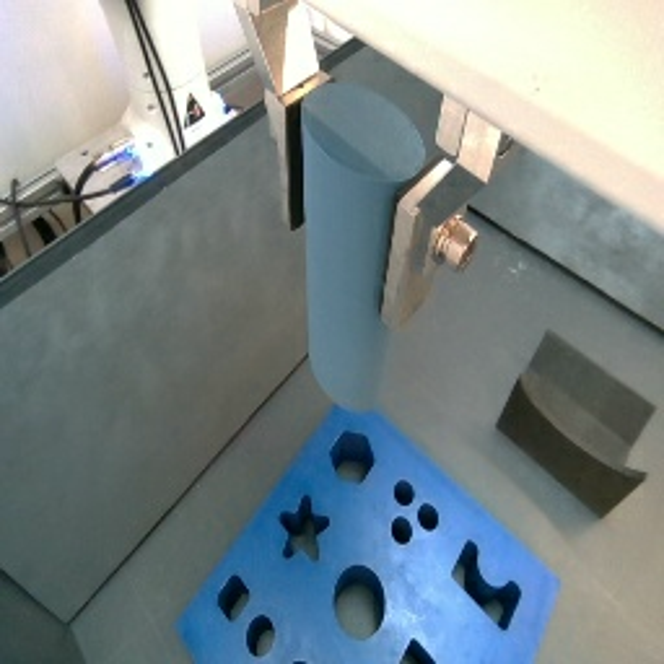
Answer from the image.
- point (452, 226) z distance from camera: 11 cm
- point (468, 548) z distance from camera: 36 cm
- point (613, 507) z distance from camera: 39 cm
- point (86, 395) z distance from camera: 38 cm
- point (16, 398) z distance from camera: 35 cm
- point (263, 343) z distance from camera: 48 cm
